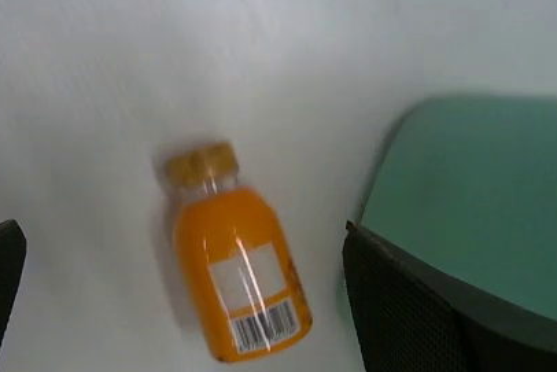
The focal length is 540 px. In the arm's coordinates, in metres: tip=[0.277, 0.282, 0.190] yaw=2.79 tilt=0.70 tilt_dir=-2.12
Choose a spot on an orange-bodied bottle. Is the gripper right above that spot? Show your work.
Orange-bodied bottle: at (229, 245)
Spot straight below the gripper: (145, 138)
Error right in the picture: about 0.040 m
Error up in the picture: about -0.049 m
Picture right, in the arm's axes = (cos(yaw), sin(yaw)) = (cos(2.79), sin(2.79)) = (-0.939, 0.344)
Picture up, in the arm's axes = (-sin(yaw), cos(yaw)) = (-0.344, -0.939)
Move = error right * picture right + error up * picture up = 0.040 * (-0.939, 0.344) + (-0.049) * (-0.344, -0.939) = (-0.021, 0.060) m
Goal = tip + move = (0.277, 0.282) + (-0.021, 0.060) = (0.256, 0.342) m
Distance to move = sqrt((-0.021)^2 + 0.060^2) = 0.064 m
Lined up (within 0.02 m)? 0.064 >= 0.02, so no
